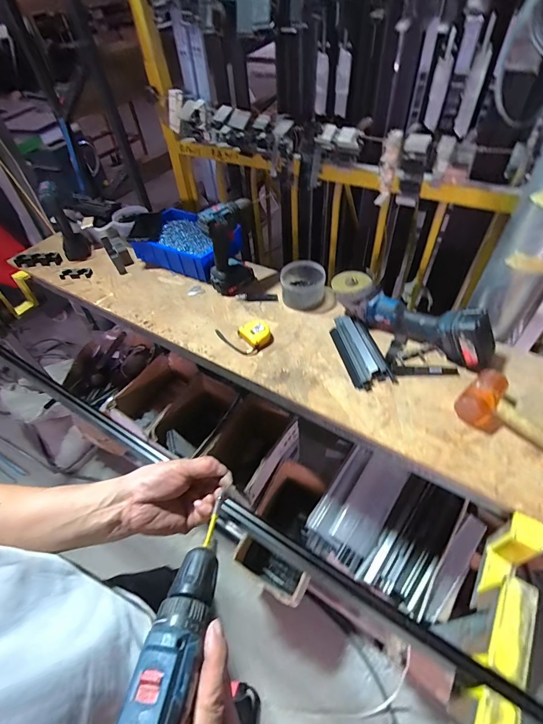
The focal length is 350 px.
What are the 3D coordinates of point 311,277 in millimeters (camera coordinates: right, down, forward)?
(106, -227, 933)

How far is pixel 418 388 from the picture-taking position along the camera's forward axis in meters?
0.726

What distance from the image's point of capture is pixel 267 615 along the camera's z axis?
4.070 feet

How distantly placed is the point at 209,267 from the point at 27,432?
1530mm

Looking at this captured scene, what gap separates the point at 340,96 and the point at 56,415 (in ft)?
5.662

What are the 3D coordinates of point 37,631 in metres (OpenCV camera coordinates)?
(-0.180, 0.207, 0.268)

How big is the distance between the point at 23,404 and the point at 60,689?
172.4 cm

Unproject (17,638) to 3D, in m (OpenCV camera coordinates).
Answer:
(-0.181, 0.197, 0.249)

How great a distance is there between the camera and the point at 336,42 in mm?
833

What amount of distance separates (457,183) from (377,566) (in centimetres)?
95.1

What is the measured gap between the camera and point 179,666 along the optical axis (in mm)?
256

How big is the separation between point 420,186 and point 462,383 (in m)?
0.473

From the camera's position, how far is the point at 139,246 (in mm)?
1094

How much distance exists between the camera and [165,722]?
23.4 centimetres

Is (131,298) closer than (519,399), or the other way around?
(519,399)

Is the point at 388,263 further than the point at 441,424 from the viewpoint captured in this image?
Yes

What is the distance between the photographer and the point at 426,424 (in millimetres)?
678

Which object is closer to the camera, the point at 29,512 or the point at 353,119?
the point at 29,512

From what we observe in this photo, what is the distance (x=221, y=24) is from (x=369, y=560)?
4.339ft

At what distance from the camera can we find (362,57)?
839 millimetres

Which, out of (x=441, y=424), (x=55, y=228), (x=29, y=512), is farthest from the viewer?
(x=55, y=228)

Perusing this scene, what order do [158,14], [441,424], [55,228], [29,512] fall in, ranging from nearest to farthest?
[29,512] → [441,424] → [158,14] → [55,228]

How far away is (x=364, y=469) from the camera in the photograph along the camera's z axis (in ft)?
3.286
